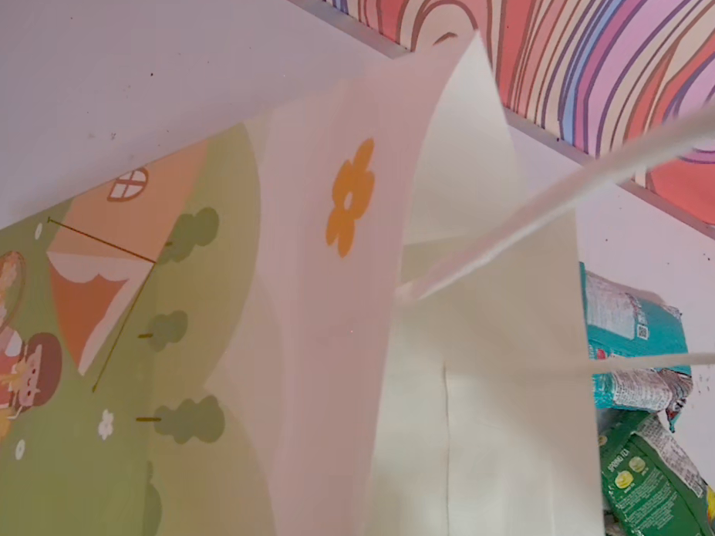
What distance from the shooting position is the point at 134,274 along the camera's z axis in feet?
0.57

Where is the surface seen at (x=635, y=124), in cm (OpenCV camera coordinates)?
(30.0, -14.2, 59.0)

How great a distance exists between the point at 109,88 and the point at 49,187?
0.281 ft

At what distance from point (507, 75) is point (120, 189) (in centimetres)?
46.3

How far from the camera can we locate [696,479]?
473mm

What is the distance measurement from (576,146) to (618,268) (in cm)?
14.1

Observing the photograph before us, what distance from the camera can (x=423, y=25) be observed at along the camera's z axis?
1.723 feet

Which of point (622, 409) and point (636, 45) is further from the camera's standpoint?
point (636, 45)

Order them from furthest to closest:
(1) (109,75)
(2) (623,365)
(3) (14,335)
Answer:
(2) (623,365) > (1) (109,75) > (3) (14,335)

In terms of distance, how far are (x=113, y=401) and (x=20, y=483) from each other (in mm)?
63

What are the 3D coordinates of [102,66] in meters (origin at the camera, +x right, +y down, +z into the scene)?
(-0.187, -0.135, 0.380)

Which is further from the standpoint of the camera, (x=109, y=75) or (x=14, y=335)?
(x=109, y=75)

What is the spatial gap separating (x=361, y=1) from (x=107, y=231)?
1.310 feet

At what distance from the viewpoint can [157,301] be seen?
16.3 centimetres

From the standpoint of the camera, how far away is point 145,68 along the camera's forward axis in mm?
395

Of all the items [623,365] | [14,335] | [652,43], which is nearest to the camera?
[14,335]

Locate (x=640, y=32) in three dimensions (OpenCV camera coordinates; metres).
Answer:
(0.256, -0.197, 0.502)

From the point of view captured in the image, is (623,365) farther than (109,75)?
Yes

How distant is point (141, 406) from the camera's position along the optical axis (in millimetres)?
153

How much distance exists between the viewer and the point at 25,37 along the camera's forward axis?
0.36m

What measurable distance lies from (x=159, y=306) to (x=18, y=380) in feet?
0.32

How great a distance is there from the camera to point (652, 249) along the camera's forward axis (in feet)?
2.00

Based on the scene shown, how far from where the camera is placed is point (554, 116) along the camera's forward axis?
1.954 feet
